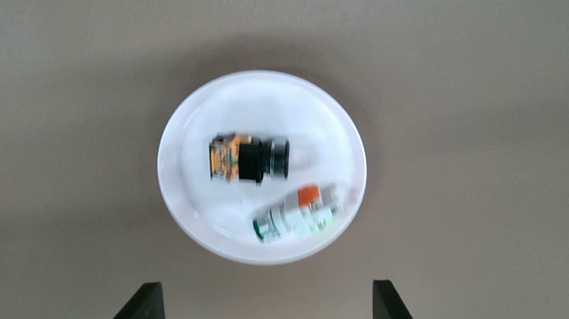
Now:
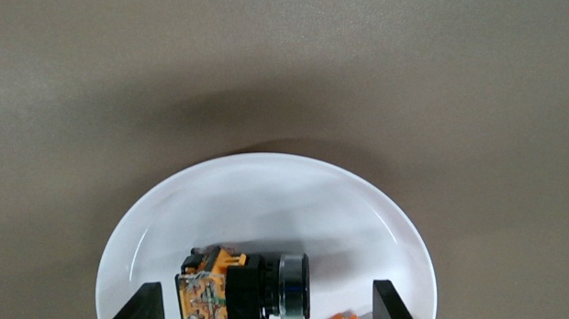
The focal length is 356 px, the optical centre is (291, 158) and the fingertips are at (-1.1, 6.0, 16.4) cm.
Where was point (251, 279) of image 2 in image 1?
[254, 150]
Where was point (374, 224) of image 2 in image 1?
[333, 127]
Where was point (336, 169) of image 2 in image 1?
[312, 88]
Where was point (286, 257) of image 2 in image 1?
[276, 141]
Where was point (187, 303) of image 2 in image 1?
[215, 161]
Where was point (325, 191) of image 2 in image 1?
[304, 102]
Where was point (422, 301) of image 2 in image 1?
[357, 177]
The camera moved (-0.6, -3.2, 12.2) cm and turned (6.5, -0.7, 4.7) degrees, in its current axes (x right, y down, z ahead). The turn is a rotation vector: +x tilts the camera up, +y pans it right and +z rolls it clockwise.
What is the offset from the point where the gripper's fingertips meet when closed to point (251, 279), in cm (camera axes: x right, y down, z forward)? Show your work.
In image 1: (254, 150)
Lens distortion: small
Corrected for the turn = (254, 150) rotated by (-6.5, 0.7, -4.7) degrees = (259, 193)
Disparity in y = 193 − 279 = -86 px
Pixels from centre = 193 − 158 = 35 px
Depth = (focal length × move down − pixels from centre × move ahead) ÷ disparity = (356 × (-3.2) − 35 × 12.2) ÷ (-86) = (-1139.2 − 427) ÷ (-86) = -1566.2 ÷ (-86) = 18.2 cm
Right of the camera = (x − centre x) × depth ÷ focal length = (251 − 291) × 18.2 ÷ 356 = -2.0 cm
Down from the camera = (y − centre y) × depth ÷ focal length = (279 − 158) × 18.2 ÷ 356 = 6.2 cm
Offset = (right, down, depth) − fingertips = (-2.0, 6.2, 18.2) − (-1.1, 6.0, 16.4) = (-0.9, 0.2, 1.8) cm
Would closing now pinch that exact spot? no
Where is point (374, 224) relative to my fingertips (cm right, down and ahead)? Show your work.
In image 1: (333, 127)
Lens distortion: small
Corrected for the turn = (333, 127) rotated by (-6.5, 0.7, -4.7) degrees = (336, 164)
Disparity in y = 164 − 224 = -60 px
Pixels from centre = 164 − 158 = 6 px
Depth = (focal length × move down − pixels from centre × move ahead) ÷ disparity = (356 × (-3.2) − 6 × 12.2) ÷ (-60) = (-1139.2 − 73.2) ÷ (-60) = -1212.4 ÷ (-60) = 20.2 cm
Right of the camera = (x − centre x) × depth ÷ focal length = (374 − 291) × 20.2 ÷ 356 = 4.7 cm
Down from the camera = (y − centre y) × depth ÷ focal length = (224 − 158) × 20.2 ÷ 356 = 3.7 cm
Offset = (right, down, depth) − fingertips = (4.7, 3.7, 20.2) − (-1.1, 6.0, 16.4) = (5.8, -2.3, 3.8) cm
Would closing now pinch that exact spot? no
